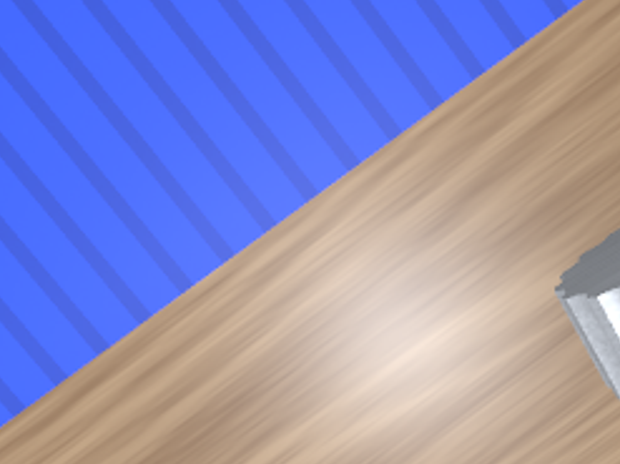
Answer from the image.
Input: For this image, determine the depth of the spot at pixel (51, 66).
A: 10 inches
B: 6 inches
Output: B
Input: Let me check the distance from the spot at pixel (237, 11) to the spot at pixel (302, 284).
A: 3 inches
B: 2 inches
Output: B
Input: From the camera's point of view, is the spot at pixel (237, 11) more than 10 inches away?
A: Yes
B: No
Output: B
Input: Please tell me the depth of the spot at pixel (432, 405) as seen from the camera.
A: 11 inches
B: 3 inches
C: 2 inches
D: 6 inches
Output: D
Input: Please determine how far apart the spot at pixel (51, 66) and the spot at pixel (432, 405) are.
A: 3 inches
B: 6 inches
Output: A
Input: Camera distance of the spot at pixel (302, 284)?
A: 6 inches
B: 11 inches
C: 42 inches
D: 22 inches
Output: A
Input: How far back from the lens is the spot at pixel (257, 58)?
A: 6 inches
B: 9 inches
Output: A
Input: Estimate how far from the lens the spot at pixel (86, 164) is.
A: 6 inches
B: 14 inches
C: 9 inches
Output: A
